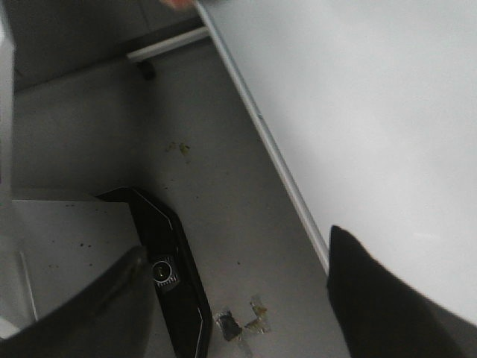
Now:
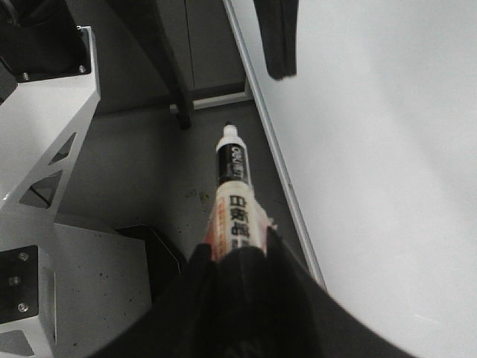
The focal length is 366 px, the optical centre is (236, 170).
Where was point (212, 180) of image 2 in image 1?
[191, 130]
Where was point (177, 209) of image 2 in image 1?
[159, 166]
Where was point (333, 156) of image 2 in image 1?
[302, 72]
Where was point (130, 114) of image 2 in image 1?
[88, 72]
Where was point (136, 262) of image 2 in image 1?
[120, 226]
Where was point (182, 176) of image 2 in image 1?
[157, 130]
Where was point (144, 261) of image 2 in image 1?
[131, 223]
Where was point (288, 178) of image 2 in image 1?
[258, 109]
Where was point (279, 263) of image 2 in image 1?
on the gripper
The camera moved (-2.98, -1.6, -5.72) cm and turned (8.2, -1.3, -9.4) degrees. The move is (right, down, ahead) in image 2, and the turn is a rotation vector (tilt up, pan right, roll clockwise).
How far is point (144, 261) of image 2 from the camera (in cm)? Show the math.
In image 1: (131, 223)
Lens distortion: small
With the camera's turn undone = (131, 223) rotated by (-8.2, 1.3, 9.4) degrees = (125, 259)
Disparity in x = 125 − 144 = -19 px
Pixels from centre = 125 − 236 = -111 px
Depth = (focal length × move right − pixels from centre × move ahead) / disparity = (366 × (-2.98) − (-111) × (-5.72)) / (-19) = (-1090.68 − 634.92) / (-19) = -1725.6 / (-19) = 90.8 cm
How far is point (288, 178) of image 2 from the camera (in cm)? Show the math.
In image 1: (258, 109)
Lens distortion: small
With the camera's turn undone = (258, 109) rotated by (-8.2, 1.3, 9.4) degrees = (271, 167)
Disparity in x = 271 − 288 = -17 px
Pixels from centre = 271 − 236 = 35 px
Depth = (focal length × move right − pixels from centre × move ahead) / disparity = (366 × (-2.98) − 35 × (-5.72)) / (-17) = (-1090.68 − (-200.2)) / (-17) = -890.48 / (-17) = 52.4 cm
